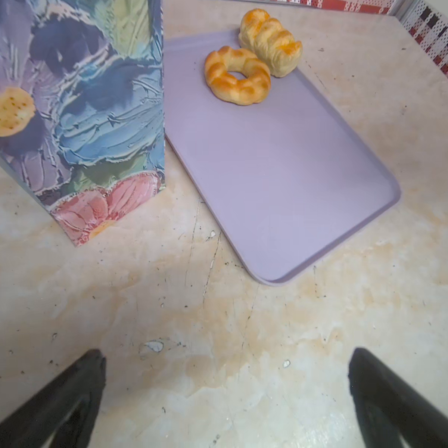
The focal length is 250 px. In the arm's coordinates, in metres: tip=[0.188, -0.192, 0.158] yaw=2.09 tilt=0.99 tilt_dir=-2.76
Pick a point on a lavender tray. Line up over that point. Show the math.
Lavender tray: at (289, 178)
Where the gripper would land: (191, 369)
Gap right in the image ≈ 0.119 m
Gap up in the image ≈ 0.208 m
Image right, in the arm's axes = (cos(yaw), sin(yaw)) = (cos(2.09), sin(2.09)) = (-0.496, 0.868)
Image up, in the arm's axes = (-sin(yaw), cos(yaw)) = (-0.868, -0.496)
Move = gap right × image right + gap up × image up = 0.119 × (-0.496, 0.868) + 0.208 × (-0.868, -0.496) = (-0.240, 0.000) m
New position = tip + move = (0.188, -0.192) + (-0.240, 0.000) = (-0.052, -0.192) m
Length of the move = √((-0.240)² + 0.000²) = 0.240 m
Lined up before moving (within 0.02 m)? 0.240 ≥ 0.02, so no
